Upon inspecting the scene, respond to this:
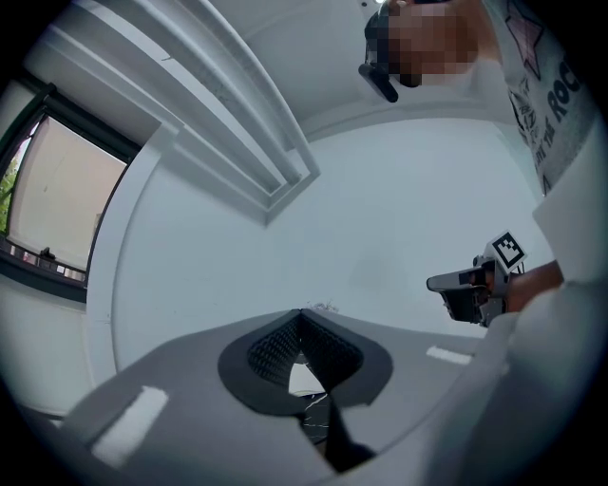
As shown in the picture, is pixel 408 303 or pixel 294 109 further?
pixel 294 109

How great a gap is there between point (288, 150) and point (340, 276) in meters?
1.520

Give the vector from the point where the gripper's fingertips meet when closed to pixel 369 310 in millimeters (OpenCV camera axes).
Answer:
(378, 357, 634)

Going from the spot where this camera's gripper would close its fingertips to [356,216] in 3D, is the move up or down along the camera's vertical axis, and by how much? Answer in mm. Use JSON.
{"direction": "up", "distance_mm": 218}

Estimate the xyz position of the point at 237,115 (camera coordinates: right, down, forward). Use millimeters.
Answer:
(-386, -750, 648)

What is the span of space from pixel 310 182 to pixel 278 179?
1.011 feet

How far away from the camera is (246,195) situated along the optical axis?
1.075 m

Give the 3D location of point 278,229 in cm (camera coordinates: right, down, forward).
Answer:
(-20.5, -9.8, 120.9)

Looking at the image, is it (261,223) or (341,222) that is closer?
(341,222)

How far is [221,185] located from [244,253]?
508mm

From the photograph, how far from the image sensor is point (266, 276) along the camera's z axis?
1116mm

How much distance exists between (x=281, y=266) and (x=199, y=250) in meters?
0.583

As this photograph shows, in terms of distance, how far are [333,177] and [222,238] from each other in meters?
0.974

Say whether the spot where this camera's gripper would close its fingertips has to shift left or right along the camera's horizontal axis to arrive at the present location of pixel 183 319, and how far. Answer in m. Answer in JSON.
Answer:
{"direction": "left", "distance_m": 0.607}

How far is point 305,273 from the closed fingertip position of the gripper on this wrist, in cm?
89.3

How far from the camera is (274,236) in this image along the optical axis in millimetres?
1205

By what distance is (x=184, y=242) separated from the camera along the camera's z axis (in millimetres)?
619

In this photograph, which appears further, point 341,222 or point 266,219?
point 266,219

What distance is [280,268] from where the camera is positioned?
108.4 centimetres

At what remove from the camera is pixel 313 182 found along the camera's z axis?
47.46 inches

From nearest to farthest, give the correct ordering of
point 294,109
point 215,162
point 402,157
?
point 215,162 < point 402,157 < point 294,109

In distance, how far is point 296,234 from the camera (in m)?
1.112

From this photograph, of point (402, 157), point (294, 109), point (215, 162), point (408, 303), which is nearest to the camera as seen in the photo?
point (408, 303)

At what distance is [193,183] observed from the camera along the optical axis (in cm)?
67.2

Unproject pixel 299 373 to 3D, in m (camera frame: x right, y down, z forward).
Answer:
(-0.017, 0.740, 0.627)

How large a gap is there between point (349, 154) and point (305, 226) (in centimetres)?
77.4

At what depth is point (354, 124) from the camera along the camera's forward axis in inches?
51.94
